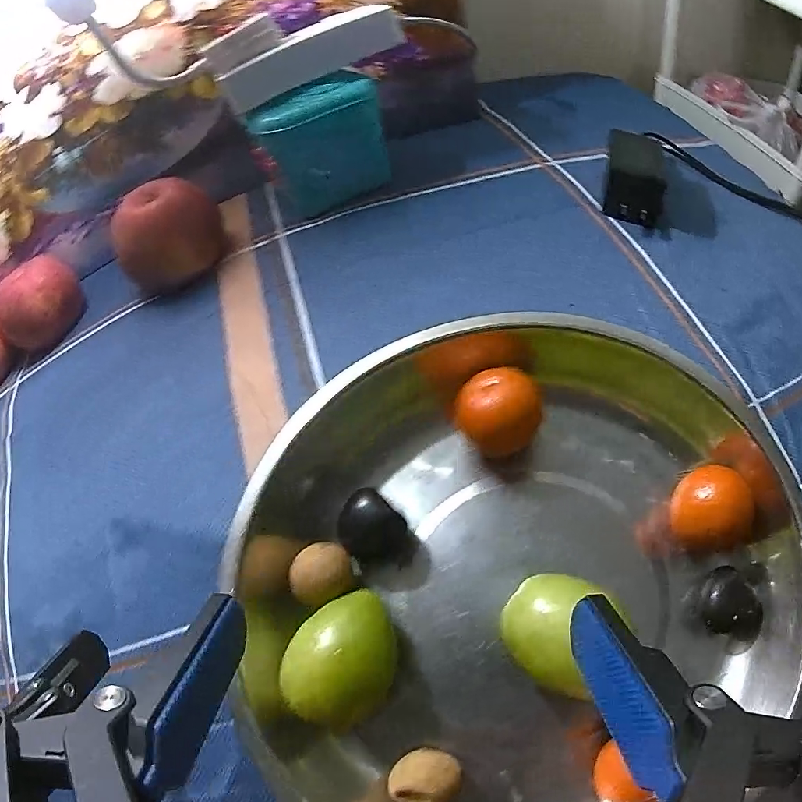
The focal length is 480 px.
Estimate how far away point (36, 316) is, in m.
0.259
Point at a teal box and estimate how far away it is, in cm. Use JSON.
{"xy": [322, 136], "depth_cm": 23.7}
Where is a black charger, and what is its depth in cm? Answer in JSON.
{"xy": [634, 195], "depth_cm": 23.2}
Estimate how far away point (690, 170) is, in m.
0.272
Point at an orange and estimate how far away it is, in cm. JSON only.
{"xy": [499, 403], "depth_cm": 18.2}
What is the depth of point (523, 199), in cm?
27.0
